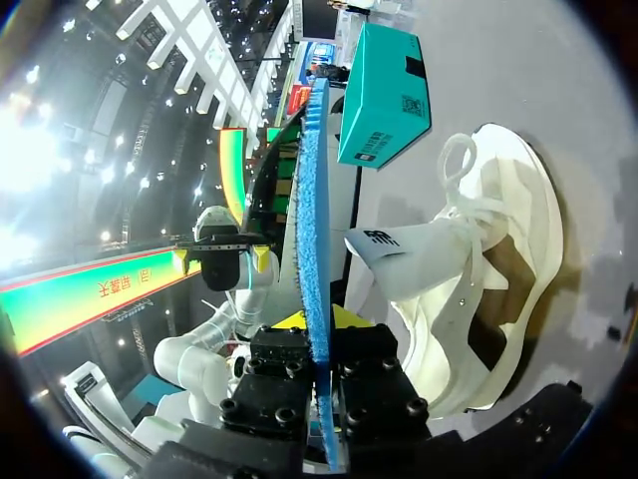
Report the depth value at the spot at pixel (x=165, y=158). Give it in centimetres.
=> It's 437.6 centimetres away.
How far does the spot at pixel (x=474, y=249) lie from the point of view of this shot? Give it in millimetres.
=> It's roughly 109 millimetres from the lens.
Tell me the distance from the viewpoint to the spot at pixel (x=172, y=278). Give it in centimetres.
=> About 460.7 centimetres from the camera.
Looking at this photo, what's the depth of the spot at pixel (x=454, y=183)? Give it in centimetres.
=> About 13.0 centimetres from the camera.
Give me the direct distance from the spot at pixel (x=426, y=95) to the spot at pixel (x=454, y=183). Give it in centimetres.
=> About 32.7 centimetres apart.
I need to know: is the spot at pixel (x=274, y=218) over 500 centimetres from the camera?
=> no
